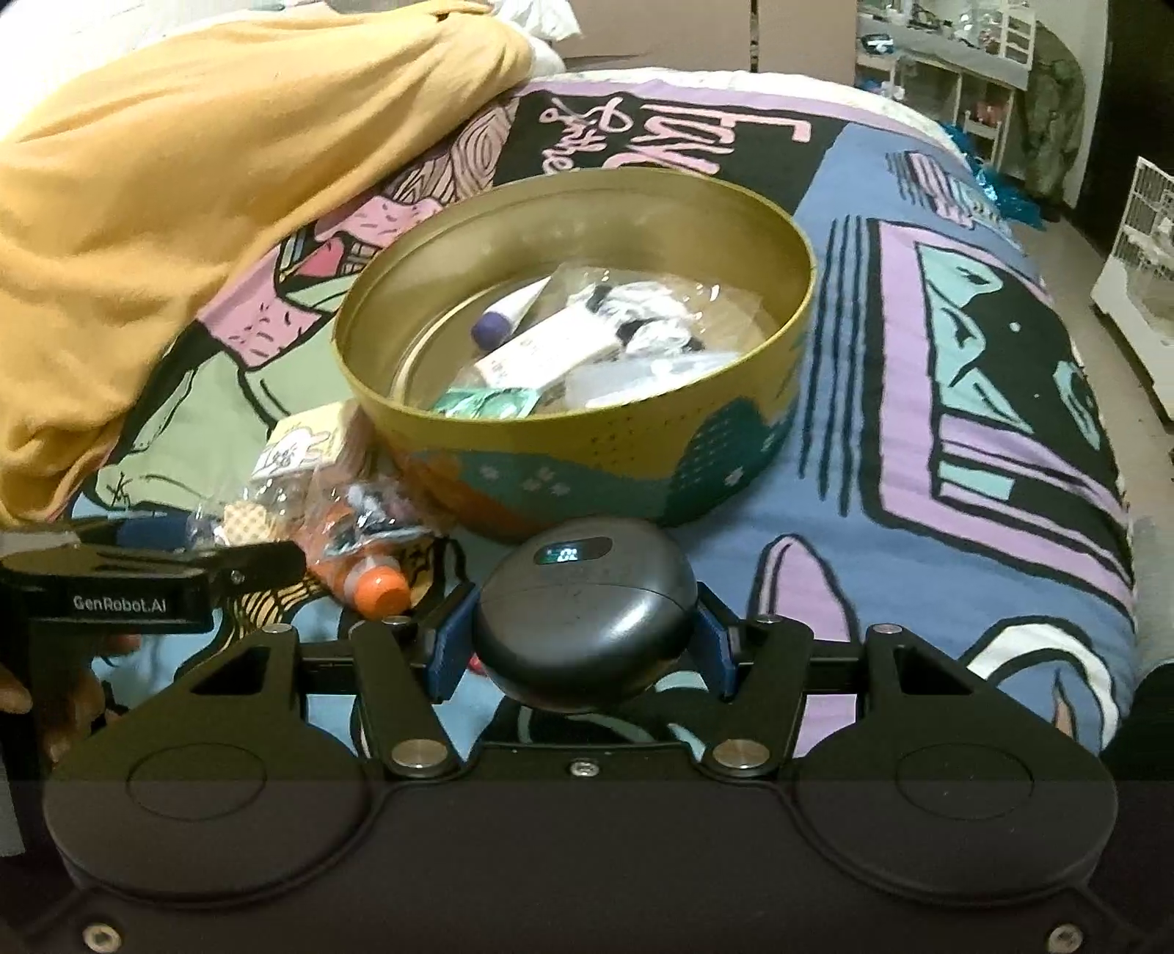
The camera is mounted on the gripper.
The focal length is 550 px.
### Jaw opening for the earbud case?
Approximately 51 millimetres

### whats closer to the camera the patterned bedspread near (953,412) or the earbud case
The earbud case

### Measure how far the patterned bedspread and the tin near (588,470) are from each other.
Approximately 233 millimetres

